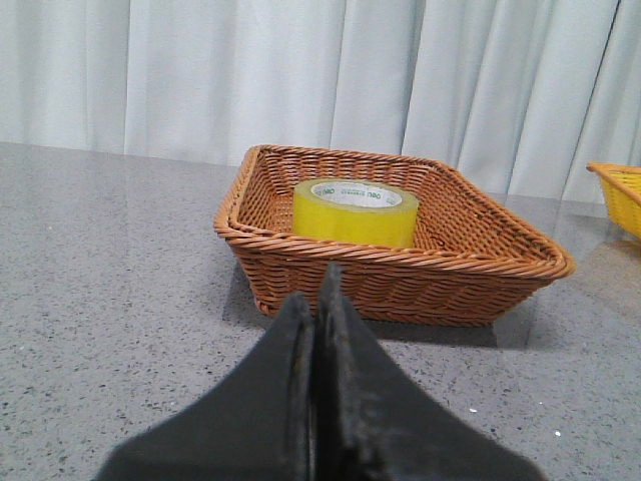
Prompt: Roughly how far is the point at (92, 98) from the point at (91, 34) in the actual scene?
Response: 91 mm.

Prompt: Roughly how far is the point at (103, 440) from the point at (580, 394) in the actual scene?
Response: 264 mm.

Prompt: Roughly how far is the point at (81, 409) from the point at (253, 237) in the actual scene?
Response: 123 mm.

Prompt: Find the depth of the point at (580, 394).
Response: 297 mm.

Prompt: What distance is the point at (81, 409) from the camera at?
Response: 239 mm.

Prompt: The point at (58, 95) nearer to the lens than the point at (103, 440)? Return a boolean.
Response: False

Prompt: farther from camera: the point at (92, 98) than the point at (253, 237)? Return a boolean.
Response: True

